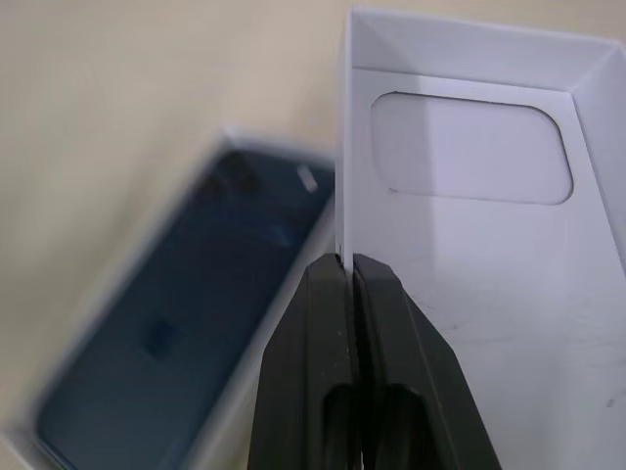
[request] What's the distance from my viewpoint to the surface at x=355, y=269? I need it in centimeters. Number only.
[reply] 8.2
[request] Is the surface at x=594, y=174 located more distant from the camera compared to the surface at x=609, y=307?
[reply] Yes.
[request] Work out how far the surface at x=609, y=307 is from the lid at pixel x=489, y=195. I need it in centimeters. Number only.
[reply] 4.6
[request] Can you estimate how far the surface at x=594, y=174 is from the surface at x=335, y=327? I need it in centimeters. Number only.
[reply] 12.4
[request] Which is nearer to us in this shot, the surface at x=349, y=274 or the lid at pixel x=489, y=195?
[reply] surface at x=349, y=274
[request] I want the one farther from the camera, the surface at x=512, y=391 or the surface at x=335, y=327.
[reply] surface at x=512, y=391
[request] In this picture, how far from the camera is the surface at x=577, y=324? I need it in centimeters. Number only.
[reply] 10.7
